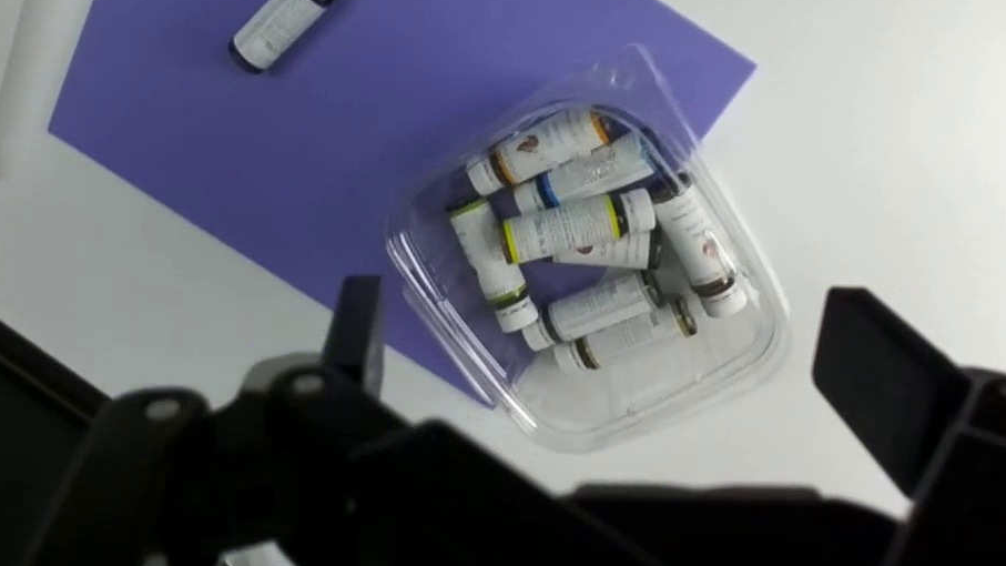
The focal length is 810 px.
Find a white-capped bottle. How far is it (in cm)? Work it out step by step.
Location: (589, 221)
Opposite edges: (503, 242), (653, 206)
Apparent size = sqrt((653 - 503)^2 + (242 - 206)^2) = 154 px
True size: about 7.9 cm
Distance = focal length * true size / apparent size = 810 * 7.9 / 154 = 41.6 cm
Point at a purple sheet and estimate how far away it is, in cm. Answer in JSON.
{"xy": [284, 154], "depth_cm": 48.0}
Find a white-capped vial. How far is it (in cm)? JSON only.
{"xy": [288, 12], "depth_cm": 42.0}
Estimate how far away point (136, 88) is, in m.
0.484
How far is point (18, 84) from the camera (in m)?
0.500
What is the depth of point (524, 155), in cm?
42.2
